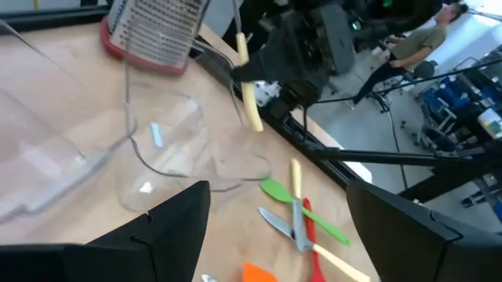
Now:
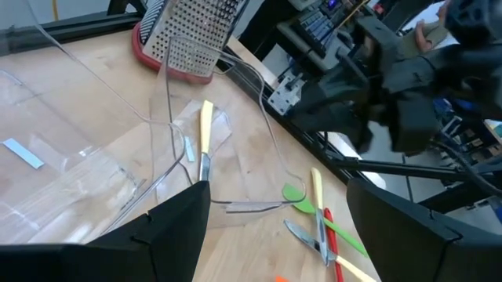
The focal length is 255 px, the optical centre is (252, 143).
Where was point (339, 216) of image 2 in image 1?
[319, 206]
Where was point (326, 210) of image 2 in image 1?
[305, 200]
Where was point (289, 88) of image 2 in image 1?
[270, 83]
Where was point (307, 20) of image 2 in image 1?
hidden
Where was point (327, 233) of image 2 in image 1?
[305, 222]
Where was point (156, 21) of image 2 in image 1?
[122, 9]
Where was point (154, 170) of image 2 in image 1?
[116, 156]
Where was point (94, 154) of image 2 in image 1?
[51, 139]
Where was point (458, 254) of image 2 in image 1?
on the gripper
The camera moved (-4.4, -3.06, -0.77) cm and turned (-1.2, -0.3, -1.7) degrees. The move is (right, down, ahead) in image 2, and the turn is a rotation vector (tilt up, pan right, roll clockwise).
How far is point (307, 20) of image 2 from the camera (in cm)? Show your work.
Same point in image 1: hidden, so can't triangulate
Estimated depth ≈ 87.5 cm
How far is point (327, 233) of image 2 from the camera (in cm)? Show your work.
Same point in image 1: (305, 222)
Lens distortion: small
Without the rotation = (305, 222) rotated by (1.2, 0.3, 1.7) degrees = (304, 218)
Disparity in x = 304 − 327 = -23 px
Pixels from centre = 304 − 252 = 52 px
Depth = (focal length × move right − pixels from centre × move ahead) ÷ disparity = (255 × (-4.4) − 52 × (-0.77)) ÷ (-23) = (-1122 − (-40.04)) ÷ (-23) = -1081.96 ÷ (-23) = 47.0 cm
